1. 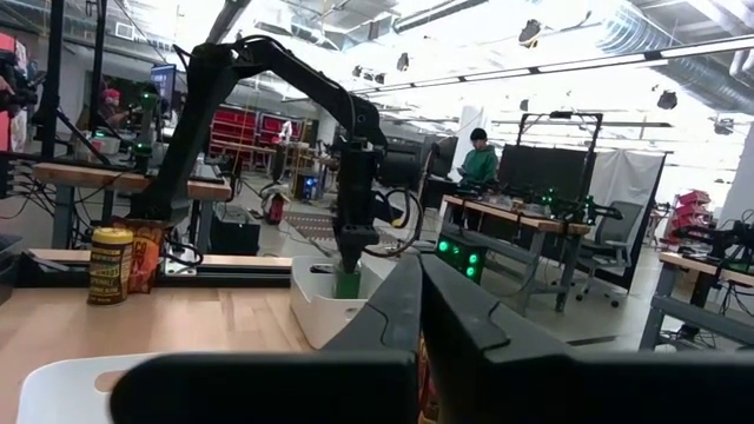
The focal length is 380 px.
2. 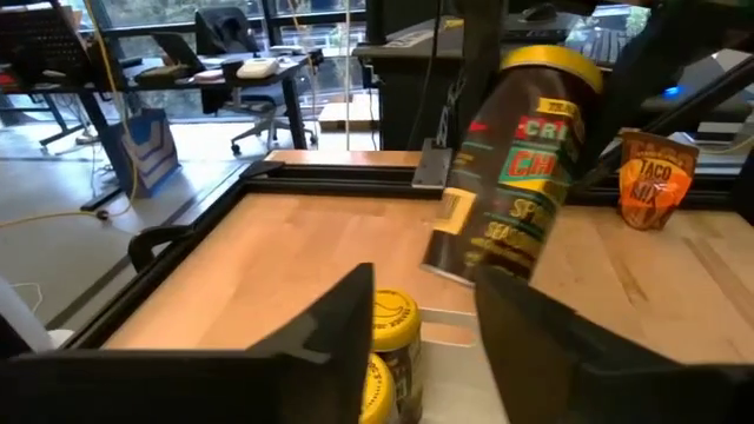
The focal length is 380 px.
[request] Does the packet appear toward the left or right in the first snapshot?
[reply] left
